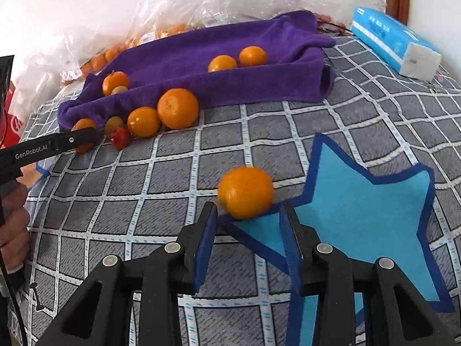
Operator: Suppose the picture is spun 180°: on which side of the blue tissue pack does the smoother orange at (245, 189) land, left or right?
Robot: right
Operator: Suppose two grippers wait at opposite side edges of the image. Which one, left or right, has the longer reach to the blue tissue pack?
Robot: left
Operator: If depth keying removed only the more distant of the blue tissue pack and the smoother orange at (245, 189), would the smoother orange at (245, 189) disappear from the picture?
Robot: no
Operator: If this photo were turned upside down, which would then appear lower in it: the smoother orange at (245, 189) or the blue tissue pack?
Robot: the blue tissue pack
